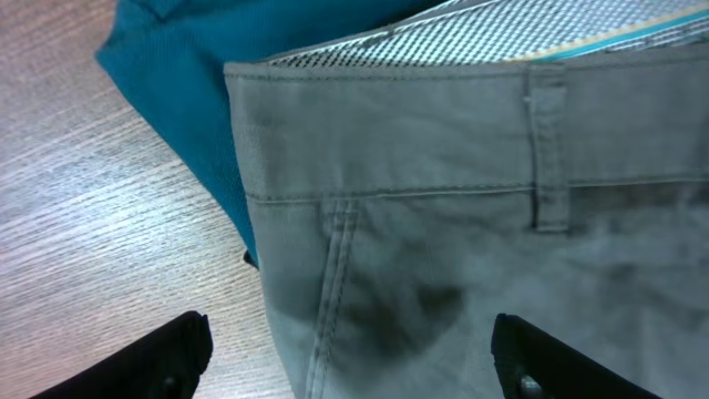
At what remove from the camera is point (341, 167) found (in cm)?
10.8

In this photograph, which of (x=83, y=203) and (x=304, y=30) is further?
(x=83, y=203)

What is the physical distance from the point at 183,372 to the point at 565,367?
8.1 centimetres

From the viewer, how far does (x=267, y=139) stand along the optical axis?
0.105m

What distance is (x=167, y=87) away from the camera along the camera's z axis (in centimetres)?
13.4

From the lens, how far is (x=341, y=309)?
0.116 meters

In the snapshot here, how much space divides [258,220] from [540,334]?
0.266 ft

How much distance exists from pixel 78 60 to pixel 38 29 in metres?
0.019

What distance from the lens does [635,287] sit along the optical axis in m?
0.112

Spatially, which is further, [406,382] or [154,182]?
[154,182]

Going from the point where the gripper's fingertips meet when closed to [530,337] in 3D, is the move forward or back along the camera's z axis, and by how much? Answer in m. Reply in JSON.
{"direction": "back", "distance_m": 0.017}

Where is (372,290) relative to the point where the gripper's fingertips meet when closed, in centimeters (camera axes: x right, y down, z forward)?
(0.7, -0.5, 2.0)

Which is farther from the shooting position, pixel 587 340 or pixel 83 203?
pixel 83 203

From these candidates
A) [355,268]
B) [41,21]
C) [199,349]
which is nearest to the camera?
[199,349]

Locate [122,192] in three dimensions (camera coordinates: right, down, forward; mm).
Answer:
(-98, -3, 153)

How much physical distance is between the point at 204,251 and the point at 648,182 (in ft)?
0.534

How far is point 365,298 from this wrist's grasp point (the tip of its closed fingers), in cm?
2.1

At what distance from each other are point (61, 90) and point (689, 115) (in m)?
0.222

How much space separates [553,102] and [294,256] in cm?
9.1

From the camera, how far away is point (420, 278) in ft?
0.374

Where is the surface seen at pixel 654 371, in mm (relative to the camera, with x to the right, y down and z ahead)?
(100, 57, 118)

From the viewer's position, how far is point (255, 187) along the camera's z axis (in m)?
0.109

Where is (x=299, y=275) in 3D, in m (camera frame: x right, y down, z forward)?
(-0.016, 0.024, 0.114)

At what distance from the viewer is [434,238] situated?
0.111m

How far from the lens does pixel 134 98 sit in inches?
5.41

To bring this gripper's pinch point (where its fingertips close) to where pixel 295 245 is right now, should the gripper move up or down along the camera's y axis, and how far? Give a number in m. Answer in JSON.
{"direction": "up", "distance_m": 0.020}

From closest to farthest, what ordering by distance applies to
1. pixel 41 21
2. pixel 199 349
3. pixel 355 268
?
pixel 199 349, pixel 355 268, pixel 41 21
